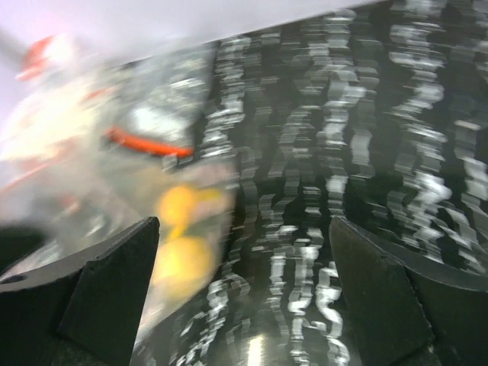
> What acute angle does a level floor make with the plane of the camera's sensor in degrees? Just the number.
30
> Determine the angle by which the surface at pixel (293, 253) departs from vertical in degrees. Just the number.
90
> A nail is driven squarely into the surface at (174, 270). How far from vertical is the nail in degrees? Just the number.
46
